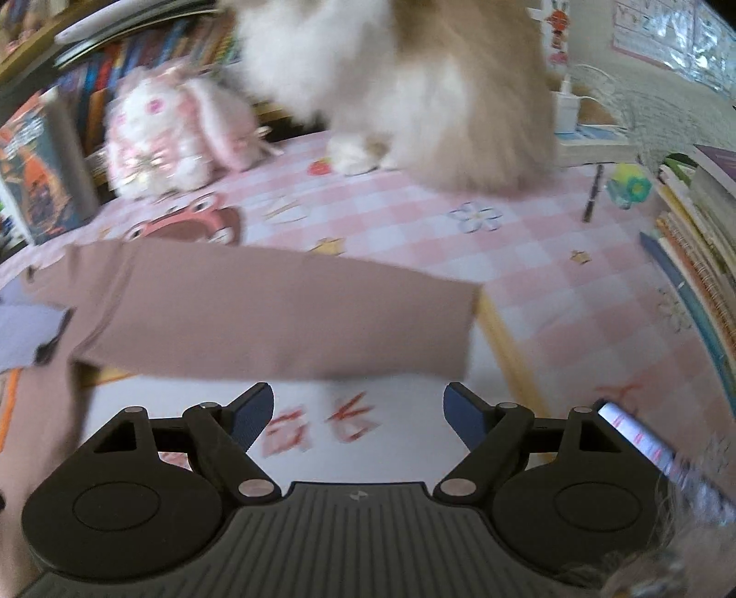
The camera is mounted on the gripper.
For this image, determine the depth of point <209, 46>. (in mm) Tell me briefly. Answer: 363 mm or so.
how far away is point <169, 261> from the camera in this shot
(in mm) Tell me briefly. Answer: Maybe 279 mm.
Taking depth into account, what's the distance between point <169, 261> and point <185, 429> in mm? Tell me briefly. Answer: 247 mm
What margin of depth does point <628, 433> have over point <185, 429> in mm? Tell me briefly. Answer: Roughly 54 mm farther from the camera.
